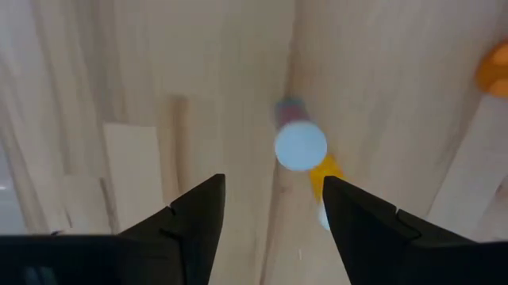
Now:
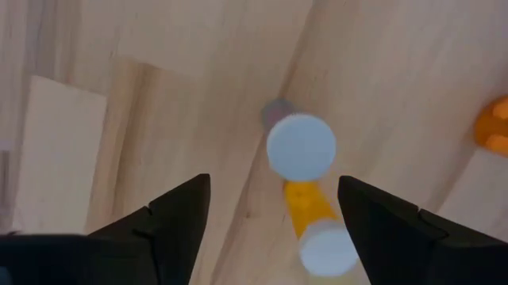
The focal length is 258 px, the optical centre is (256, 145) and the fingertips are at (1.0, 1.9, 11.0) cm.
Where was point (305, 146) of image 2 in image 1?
[303, 146]
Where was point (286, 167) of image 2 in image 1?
[291, 162]
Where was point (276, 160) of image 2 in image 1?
[284, 159]
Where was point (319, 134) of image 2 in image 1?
[311, 135]
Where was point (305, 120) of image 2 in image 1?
[298, 128]
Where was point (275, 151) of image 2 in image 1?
[281, 152]
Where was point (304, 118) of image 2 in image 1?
[298, 126]
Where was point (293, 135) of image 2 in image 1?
[292, 140]
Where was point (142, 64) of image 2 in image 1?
[174, 95]
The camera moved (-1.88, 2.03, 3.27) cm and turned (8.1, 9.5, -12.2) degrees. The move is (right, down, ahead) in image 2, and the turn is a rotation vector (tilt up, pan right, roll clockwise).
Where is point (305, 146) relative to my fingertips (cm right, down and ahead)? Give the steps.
In image 1: (303, 146)
Lens distortion: small
Corrected for the turn = (303, 146) rotated by (-8.1, -9.5, 12.2) degrees = (255, 188)
Shift in x = 255 - 305 = -50 px
Pixels from centre = 255 - 256 = -1 px
Depth = (focal length * move right - pixels from centre * move ahead) / shift = (258 * (-1.88) - (-1) * 3.27) / (-50) = (-485.04 - (-3.27)) / (-50) = -481.77 / (-50) = 9.6 cm
Right of the camera = (x - centre x) * depth / focal length = (305 - 256) * 9.6 / 258 = 1.8 cm
Down from the camera = (y - centre y) * depth / focal length = (146 - 145) * 9.6 / 258 = 0.0 cm
From the fingertips = (right, down, depth) - fingertips = (1.8, 0.0, 9.6) - (1.0, 1.9, 11.0) = (0.8, -1.9, -1.4) cm
Between the fingers? no
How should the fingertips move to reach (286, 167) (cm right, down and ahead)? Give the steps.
In image 1: (291, 162)
Lens distortion: small
Corrected for the turn = (291, 162) rotated by (-8.1, -9.5, 12.2) degrees = (240, 201)
Shift in x = 240 - 286 = -46 px
Pixels from centre = 240 - 256 = -16 px
Depth = (focal length * move right - pixels from centre * move ahead) / shift = (258 * (-1.88) - (-16) * 3.27) / (-46) = (-485.04 - (-52.32)) / (-46) = -432.72 / (-46) = 9.4 cm
Right of the camera = (x - centre x) * depth / focal length = (286 - 256) * 9.4 / 258 = 1.1 cm
Down from the camera = (y - centre y) * depth / focal length = (167 - 145) * 9.4 / 258 = 0.8 cm
From the fingertips = (right, down, depth) - fingertips = (1.1, 0.8, 9.4) - (1.0, 1.9, 11.0) = (0.1, -1.1, -1.6) cm
Between the fingers? maybe
